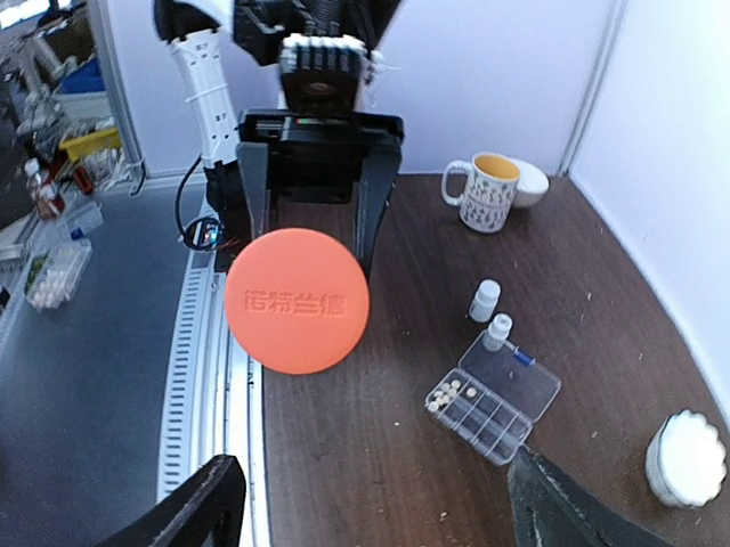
### the depth at the patterned mug seen at column 485, row 202, in millimetres?
The depth at the patterned mug seen at column 485, row 202 is 623 mm.

### Work out how far the patterned mug seen at column 485, row 202 is from the orange cap seen at column 298, row 296. Report lengths in millimetres.
The vector from the patterned mug seen at column 485, row 202 to the orange cap seen at column 298, row 296 has a length of 552 mm.

### Judging by the image, how wide do you think the orange cap seen at column 298, row 296 is, in millimetres?
The orange cap seen at column 298, row 296 measures 50 mm across.

### Distance of the orange cap seen at column 298, row 296 from the lens, in millimetres?
The depth at the orange cap seen at column 298, row 296 is 130 mm.

